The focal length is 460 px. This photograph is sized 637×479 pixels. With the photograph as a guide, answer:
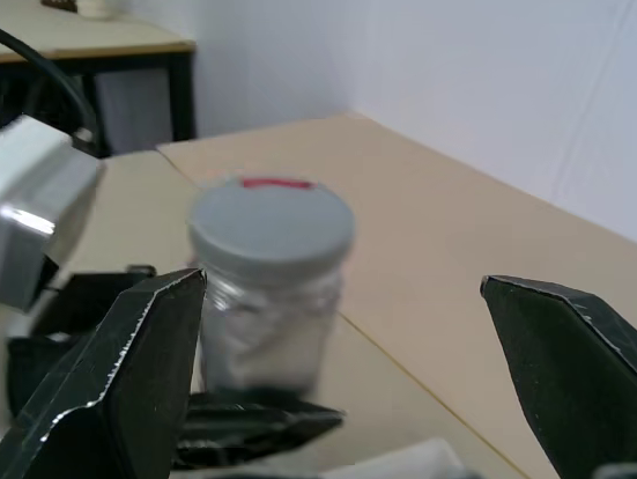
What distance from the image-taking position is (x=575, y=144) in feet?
1.989

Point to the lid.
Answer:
[269,222]

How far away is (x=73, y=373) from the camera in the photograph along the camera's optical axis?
6.1 centimetres

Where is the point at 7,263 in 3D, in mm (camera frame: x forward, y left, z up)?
(120, 84, -6)

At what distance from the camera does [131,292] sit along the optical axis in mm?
77

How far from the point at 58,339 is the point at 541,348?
0.477ft

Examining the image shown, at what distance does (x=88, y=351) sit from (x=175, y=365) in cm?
1.9

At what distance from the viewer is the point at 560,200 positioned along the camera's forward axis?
2.117 ft

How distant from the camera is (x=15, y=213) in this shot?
0.116 m

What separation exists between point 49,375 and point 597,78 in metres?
0.669

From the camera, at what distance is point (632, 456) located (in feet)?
0.203

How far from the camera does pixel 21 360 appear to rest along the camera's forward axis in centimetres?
14.6

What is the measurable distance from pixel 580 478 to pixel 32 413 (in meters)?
0.080

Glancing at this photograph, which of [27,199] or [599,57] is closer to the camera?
[27,199]

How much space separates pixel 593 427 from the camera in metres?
0.068

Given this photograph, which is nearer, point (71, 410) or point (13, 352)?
point (71, 410)

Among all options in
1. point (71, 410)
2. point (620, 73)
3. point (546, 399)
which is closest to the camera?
point (71, 410)

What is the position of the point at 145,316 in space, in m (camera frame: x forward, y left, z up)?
(0.070, 0.027, -0.012)
